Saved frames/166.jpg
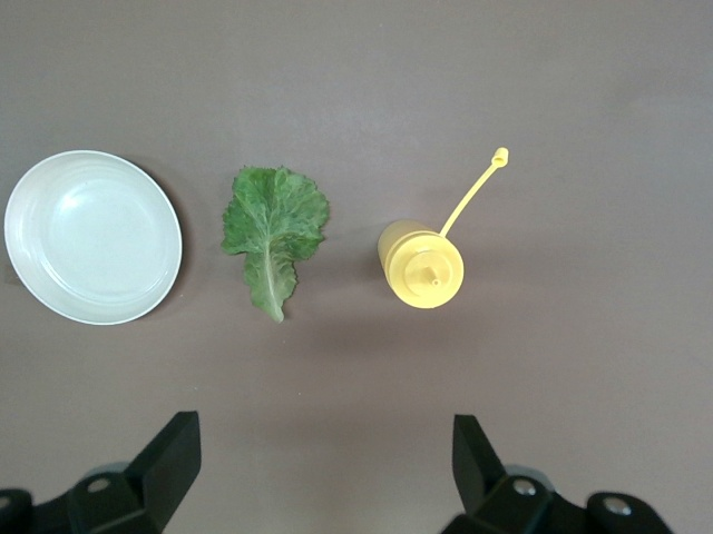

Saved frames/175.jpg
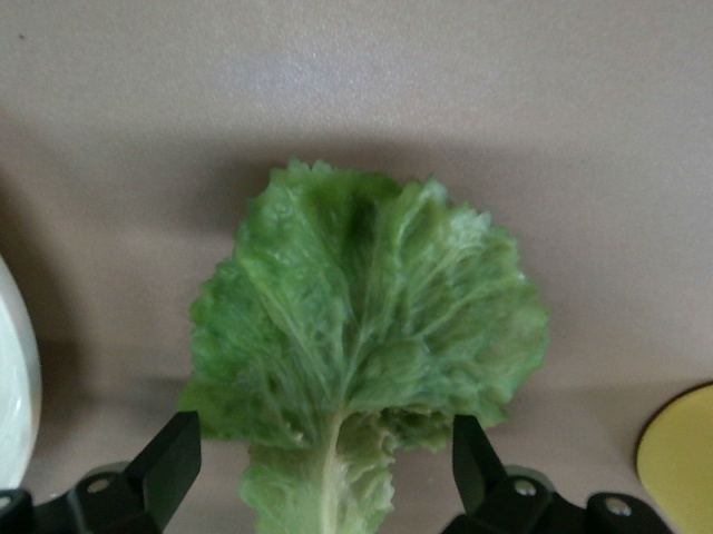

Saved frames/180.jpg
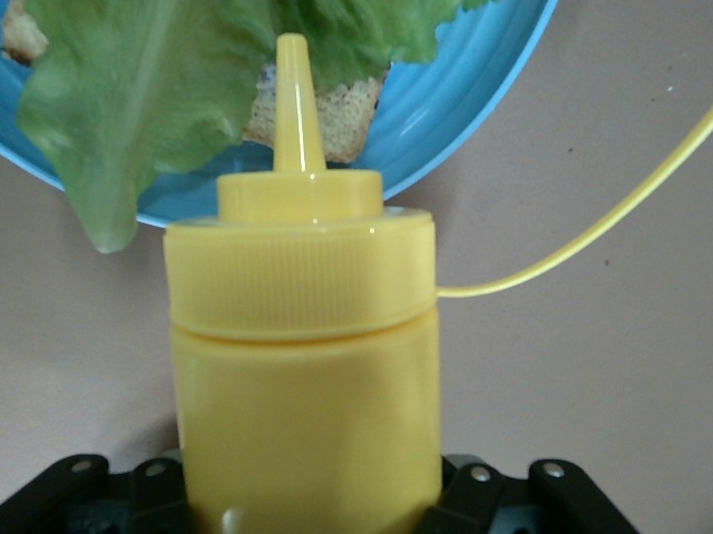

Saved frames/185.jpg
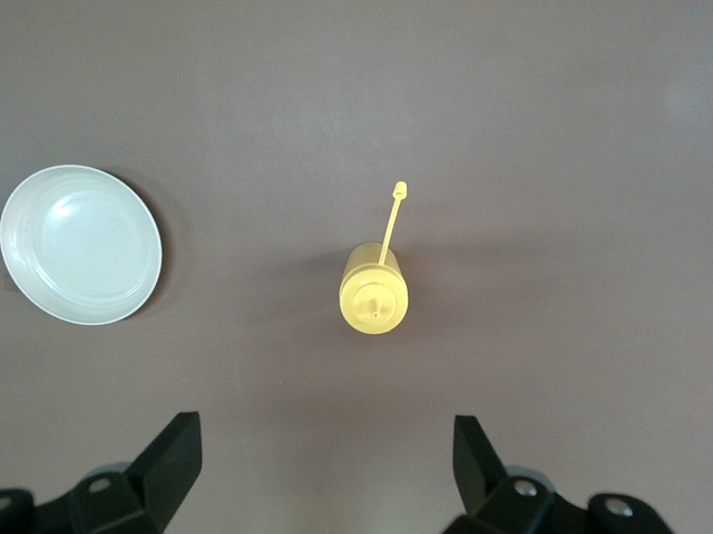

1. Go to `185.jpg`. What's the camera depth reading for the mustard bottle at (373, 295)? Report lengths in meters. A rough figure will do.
0.38
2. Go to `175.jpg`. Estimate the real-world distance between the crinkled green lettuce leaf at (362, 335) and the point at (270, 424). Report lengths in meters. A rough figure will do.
0.04
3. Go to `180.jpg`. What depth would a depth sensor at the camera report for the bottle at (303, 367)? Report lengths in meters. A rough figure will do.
0.07
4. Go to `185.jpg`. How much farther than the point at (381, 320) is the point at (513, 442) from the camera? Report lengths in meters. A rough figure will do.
0.21
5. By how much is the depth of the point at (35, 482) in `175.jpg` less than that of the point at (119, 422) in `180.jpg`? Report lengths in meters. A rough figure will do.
0.05
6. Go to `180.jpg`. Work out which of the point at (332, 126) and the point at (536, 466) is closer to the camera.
point at (536, 466)
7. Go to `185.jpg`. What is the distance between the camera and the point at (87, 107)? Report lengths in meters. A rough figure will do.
0.51
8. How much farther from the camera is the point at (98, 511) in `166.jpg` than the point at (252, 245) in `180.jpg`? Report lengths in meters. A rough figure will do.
0.03
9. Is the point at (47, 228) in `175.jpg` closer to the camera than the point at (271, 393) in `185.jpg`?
yes
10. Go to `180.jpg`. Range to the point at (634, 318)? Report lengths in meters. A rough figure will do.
0.23
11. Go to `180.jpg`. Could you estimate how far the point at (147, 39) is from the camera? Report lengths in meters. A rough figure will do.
0.11
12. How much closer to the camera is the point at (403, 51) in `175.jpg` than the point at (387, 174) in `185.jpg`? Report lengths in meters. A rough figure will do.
0.39
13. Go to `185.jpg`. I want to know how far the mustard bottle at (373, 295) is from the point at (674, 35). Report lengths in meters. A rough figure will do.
0.46
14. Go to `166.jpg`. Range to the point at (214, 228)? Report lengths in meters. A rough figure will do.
0.51
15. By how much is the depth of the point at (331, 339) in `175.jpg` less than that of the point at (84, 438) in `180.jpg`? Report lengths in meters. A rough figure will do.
0.09
